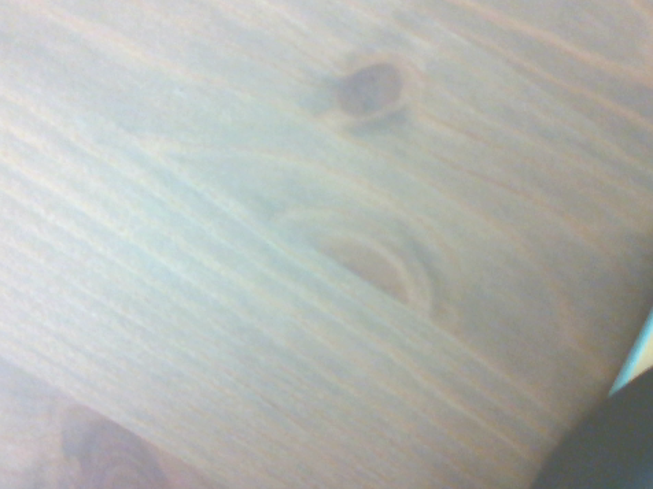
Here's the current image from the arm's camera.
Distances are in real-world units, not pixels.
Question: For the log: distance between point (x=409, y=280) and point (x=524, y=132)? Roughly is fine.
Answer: roughly 3 cm

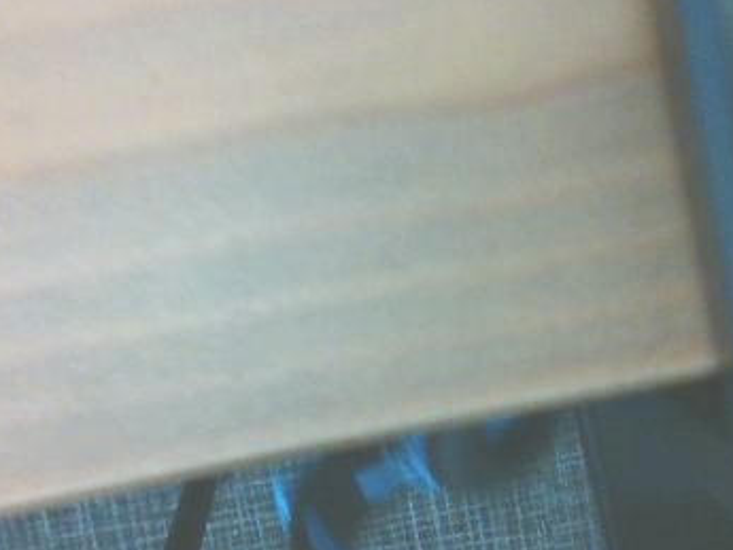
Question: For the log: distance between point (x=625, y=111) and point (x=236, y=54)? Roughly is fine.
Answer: roughly 3 cm

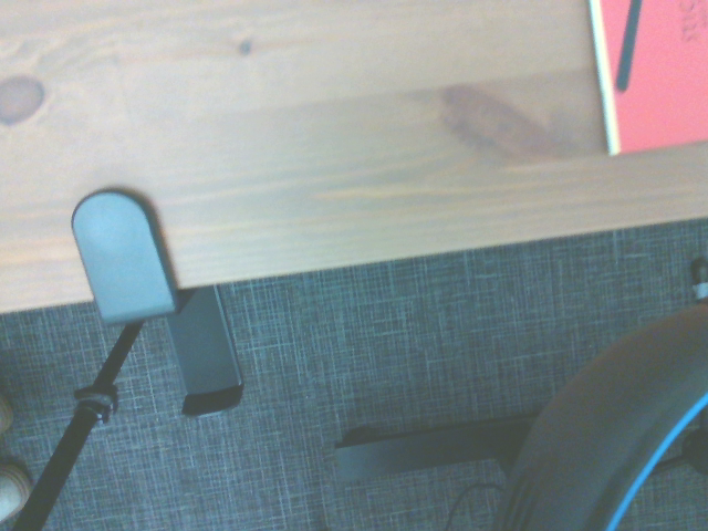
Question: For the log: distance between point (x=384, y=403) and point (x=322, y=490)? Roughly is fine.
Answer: roughly 19 cm

